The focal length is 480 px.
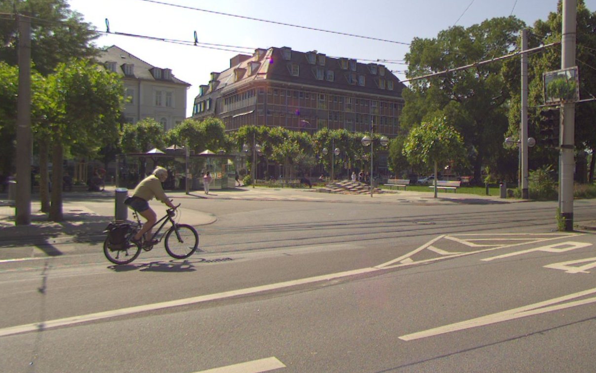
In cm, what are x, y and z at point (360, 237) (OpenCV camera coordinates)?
(162, 126, 1257)

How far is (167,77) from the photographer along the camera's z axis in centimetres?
7247

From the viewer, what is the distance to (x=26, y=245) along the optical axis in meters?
11.7

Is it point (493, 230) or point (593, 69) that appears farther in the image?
point (593, 69)

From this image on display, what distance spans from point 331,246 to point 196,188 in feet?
97.6

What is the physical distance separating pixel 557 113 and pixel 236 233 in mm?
9501

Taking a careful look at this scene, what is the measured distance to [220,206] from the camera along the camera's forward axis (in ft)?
74.5

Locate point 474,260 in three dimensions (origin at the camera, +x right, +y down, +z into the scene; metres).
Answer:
(3.13, 1.25, 8.48)

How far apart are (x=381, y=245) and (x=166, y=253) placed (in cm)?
449

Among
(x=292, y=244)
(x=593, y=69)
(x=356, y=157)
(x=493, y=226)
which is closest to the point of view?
(x=292, y=244)

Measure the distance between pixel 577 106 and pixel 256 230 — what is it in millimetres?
33176

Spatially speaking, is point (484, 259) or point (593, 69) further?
point (593, 69)

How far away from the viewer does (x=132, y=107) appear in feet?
228

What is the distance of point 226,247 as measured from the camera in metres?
11.3

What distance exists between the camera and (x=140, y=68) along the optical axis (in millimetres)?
72051

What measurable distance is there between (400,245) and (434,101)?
173 ft

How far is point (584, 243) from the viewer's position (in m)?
10.3

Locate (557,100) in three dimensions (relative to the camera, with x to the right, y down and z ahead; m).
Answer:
(7.35, -2.34, 13.21)

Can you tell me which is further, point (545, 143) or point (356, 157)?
point (356, 157)

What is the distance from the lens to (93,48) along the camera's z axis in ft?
126

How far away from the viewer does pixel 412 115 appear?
59900 mm

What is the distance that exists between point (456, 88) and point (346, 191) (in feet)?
83.4

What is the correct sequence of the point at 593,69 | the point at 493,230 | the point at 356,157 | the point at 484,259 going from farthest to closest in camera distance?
the point at 356,157
the point at 593,69
the point at 493,230
the point at 484,259
